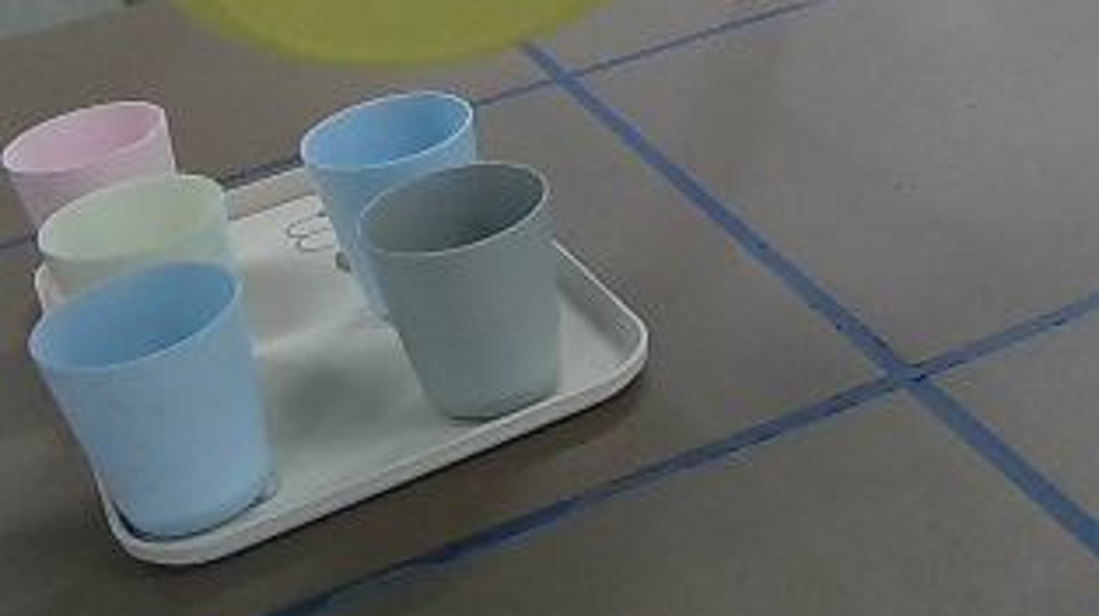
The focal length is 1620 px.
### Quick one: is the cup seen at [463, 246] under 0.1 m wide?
Yes.

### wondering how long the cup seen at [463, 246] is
0.103 m.

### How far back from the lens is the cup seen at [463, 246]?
0.662 m.

